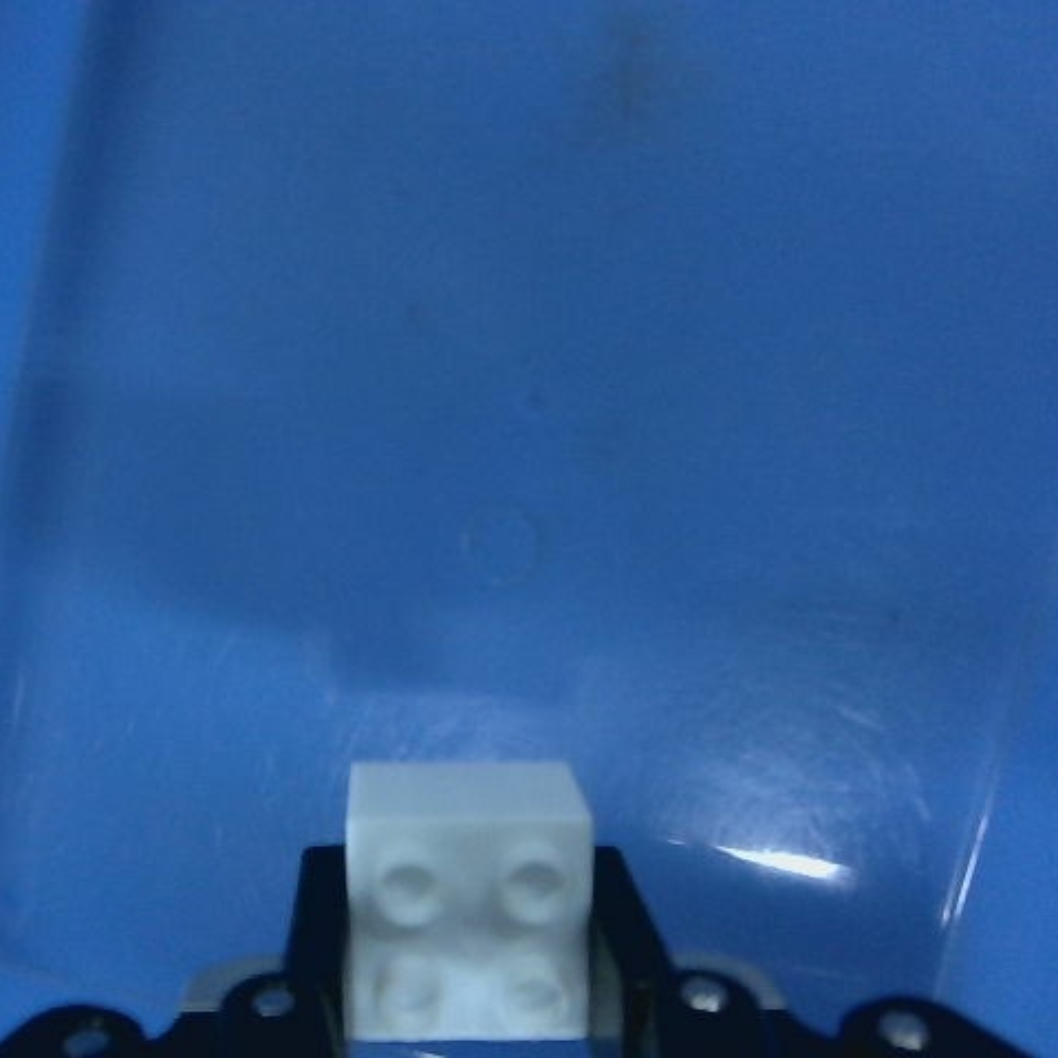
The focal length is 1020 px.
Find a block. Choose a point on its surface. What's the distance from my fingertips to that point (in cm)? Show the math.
Where the fingertips would meet: pixel (470, 899), depth ≈ 16.0 cm
Block: pixel (466, 854), depth ≈ 13.4 cm
Ahead = object depth − fingertip depth = 13.4 − 16.0 = -2.6 cm
Right of the fingertips ≈ -0.3 cm
Down from the fingertips ≈ -1.5 cm
Total distance = √(ahead² + right² + down²) = √((-2.6)² + (-0.3)² + (-1.5)²) = 3.0 cm
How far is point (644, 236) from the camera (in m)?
0.198
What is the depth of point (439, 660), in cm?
21.0
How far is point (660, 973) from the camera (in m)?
0.122
